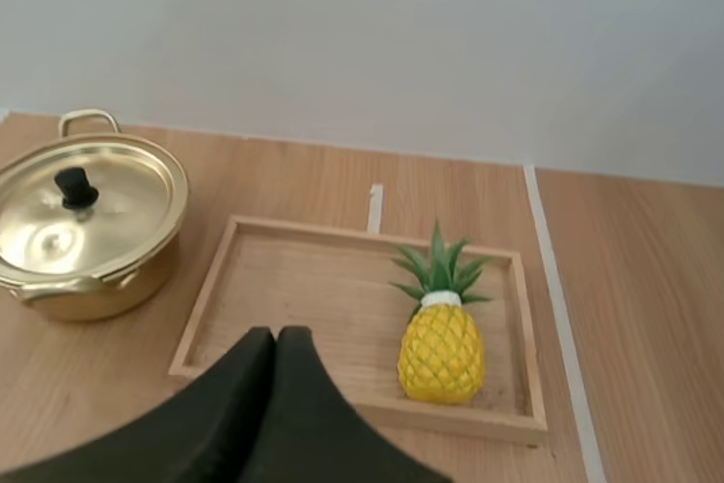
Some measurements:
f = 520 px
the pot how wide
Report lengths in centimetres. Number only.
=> 16.7
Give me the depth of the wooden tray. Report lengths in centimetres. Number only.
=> 44.8
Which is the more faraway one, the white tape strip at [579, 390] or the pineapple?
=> white tape strip
